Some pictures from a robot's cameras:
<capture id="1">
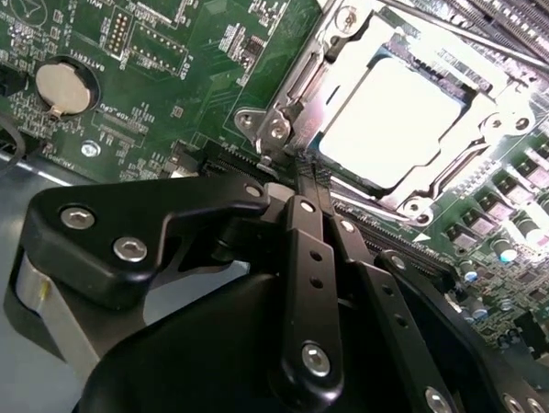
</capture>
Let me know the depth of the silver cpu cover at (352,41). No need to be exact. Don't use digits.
Five inches
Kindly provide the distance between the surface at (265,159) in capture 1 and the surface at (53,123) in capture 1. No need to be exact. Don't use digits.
Four inches
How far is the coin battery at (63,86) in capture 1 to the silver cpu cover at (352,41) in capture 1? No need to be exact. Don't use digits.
Four inches
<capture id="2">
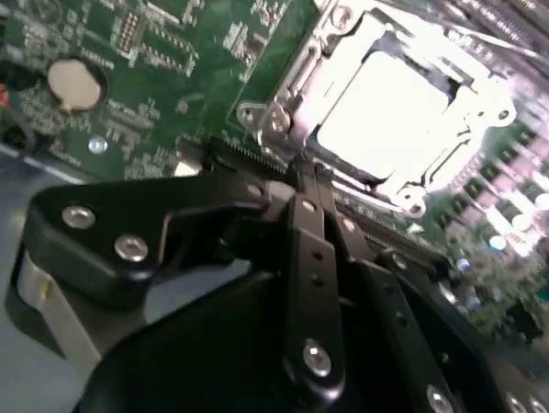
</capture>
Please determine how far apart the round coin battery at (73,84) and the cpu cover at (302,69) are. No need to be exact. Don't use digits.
Four inches
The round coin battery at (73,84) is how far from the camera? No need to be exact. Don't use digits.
Six inches
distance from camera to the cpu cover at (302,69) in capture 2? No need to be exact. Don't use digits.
Six inches
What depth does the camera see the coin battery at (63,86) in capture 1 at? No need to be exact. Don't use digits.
Five inches
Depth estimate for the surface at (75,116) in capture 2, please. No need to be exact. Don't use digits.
Six inches
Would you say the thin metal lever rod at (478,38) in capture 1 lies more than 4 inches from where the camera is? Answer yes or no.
Yes
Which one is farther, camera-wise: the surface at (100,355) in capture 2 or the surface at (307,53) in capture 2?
The surface at (307,53) in capture 2
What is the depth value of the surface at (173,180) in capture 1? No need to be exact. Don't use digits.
Four inches
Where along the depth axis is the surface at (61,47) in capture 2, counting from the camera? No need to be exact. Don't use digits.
Six inches
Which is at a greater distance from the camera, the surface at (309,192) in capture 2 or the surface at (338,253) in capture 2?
The surface at (309,192) in capture 2
